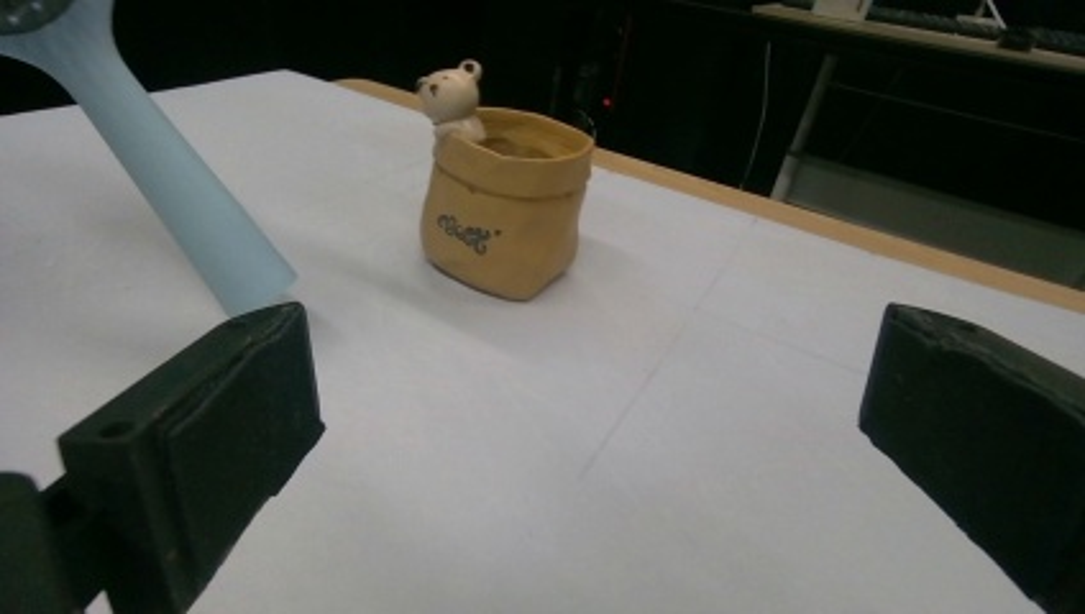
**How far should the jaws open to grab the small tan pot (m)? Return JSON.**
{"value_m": 0.075}

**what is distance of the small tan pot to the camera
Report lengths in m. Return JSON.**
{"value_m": 0.250}

